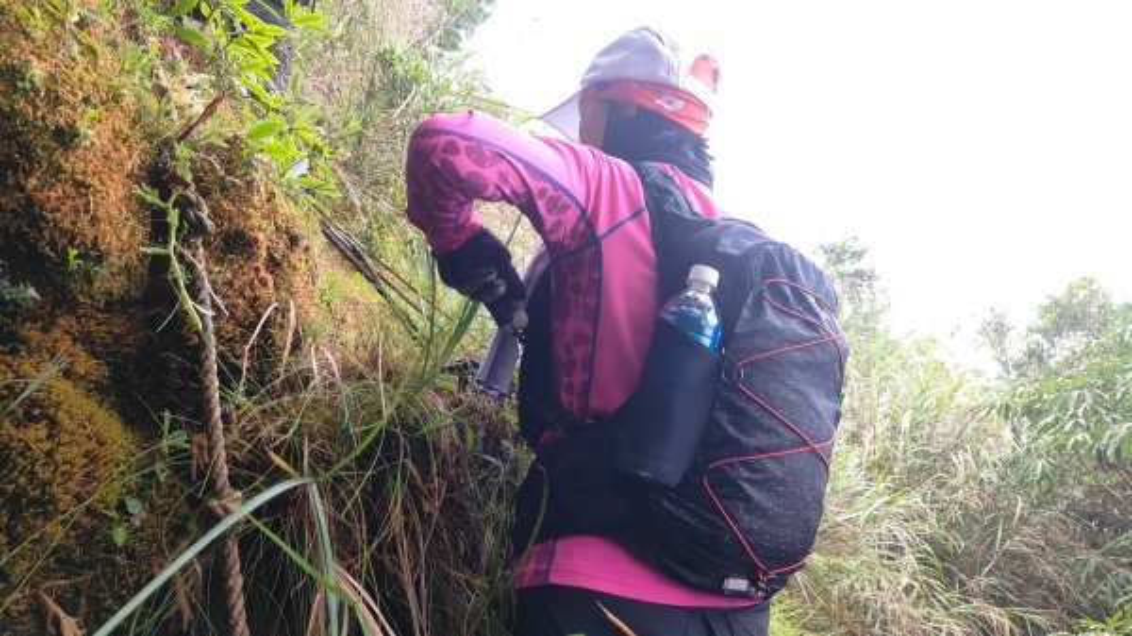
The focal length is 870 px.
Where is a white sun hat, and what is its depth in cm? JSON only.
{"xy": [646, 82], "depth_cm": 126.1}
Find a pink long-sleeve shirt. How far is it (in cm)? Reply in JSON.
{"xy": [580, 293], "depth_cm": 110.9}
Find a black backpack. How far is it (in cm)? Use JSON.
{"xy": [742, 433], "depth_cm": 106.1}
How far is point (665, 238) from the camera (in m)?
1.13
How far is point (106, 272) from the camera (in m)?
1.00
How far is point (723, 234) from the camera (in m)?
1.11
